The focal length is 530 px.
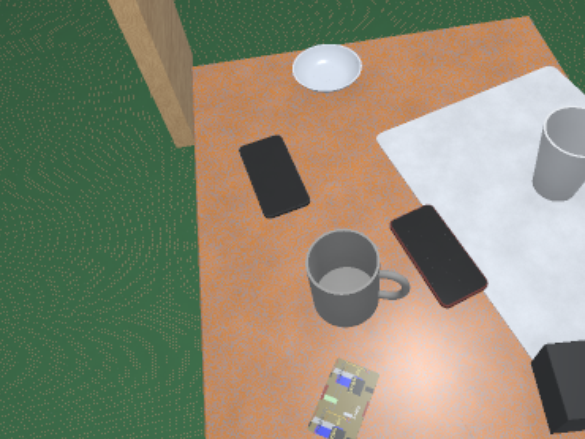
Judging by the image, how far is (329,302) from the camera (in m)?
0.593

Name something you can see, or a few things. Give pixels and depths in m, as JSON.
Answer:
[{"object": "phone", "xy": [438, 256], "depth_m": 0.670}, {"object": "bowl", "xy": [326, 68], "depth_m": 0.896}]

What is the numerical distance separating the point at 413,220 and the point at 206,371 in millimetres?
323

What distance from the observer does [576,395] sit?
1.655 ft

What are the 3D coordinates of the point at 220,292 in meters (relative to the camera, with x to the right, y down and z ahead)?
(-0.089, 0.093, 0.696)

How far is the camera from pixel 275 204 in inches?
29.51

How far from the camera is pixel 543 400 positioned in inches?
22.00

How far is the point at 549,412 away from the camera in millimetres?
543

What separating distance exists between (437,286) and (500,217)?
0.477 ft

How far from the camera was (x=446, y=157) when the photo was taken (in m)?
0.766

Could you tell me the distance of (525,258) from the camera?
660mm

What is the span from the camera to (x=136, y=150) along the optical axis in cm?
201.9

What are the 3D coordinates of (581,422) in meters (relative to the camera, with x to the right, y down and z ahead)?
(0.289, 0.204, 0.504)
